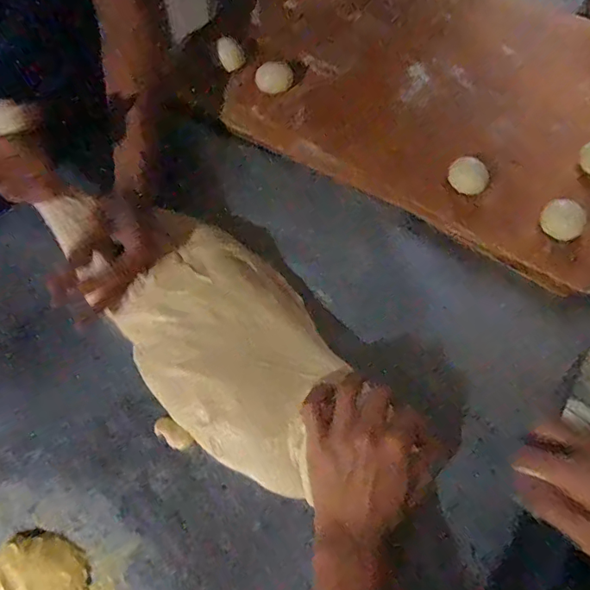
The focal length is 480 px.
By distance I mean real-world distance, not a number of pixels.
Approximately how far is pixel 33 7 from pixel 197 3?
7.33 inches

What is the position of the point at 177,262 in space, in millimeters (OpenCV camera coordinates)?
(-120, -33, 487)

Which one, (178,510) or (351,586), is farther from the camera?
(178,510)

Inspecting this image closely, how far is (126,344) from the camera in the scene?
0.50 meters

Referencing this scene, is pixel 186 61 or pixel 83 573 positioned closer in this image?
pixel 83 573

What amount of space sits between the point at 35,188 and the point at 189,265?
0.603ft

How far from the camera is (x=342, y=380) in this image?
423mm

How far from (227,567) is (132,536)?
0.09 metres

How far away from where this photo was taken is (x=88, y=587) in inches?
15.43

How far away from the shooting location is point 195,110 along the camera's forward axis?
1.976ft

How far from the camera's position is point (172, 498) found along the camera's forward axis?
427 mm

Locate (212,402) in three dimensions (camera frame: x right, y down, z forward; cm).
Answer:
(-7.4, 9.7, 43.2)

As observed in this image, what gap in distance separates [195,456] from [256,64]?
1.647 feet

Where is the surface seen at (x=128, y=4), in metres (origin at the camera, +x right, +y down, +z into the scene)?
(-0.190, -0.330, 0.545)

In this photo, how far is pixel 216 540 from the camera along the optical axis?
16.30 inches

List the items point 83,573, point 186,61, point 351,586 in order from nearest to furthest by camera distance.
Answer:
point 351,586 → point 83,573 → point 186,61

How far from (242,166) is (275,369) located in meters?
0.28

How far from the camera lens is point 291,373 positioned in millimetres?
443

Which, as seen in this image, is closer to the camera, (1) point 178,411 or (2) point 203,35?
(1) point 178,411

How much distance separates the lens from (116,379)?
47.9 cm

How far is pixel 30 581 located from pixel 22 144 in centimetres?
41.0

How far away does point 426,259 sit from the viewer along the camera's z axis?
1.793 ft

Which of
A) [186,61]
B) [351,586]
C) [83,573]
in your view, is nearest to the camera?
[351,586]
